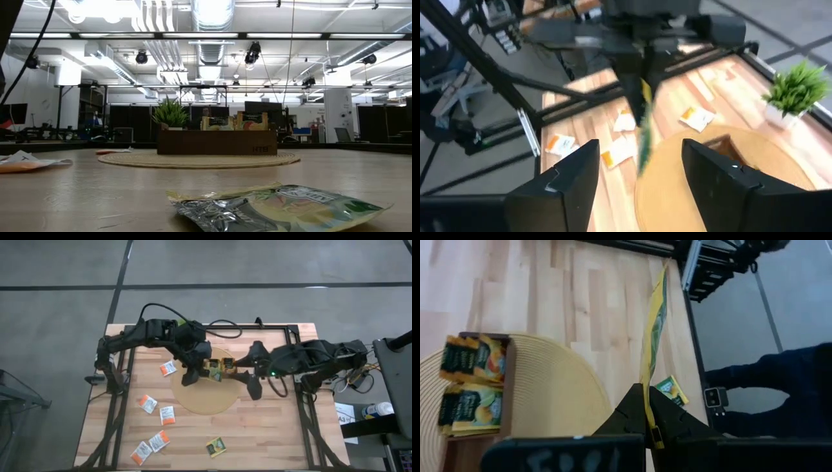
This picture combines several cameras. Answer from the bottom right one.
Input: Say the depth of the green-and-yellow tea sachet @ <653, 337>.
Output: 3.9 inches
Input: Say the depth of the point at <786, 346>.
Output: 80.3 inches
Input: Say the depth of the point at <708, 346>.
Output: 66.3 inches
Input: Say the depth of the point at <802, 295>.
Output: 94.9 inches
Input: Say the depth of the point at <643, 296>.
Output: 21.6 inches
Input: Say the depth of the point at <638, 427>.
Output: 2.5 inches
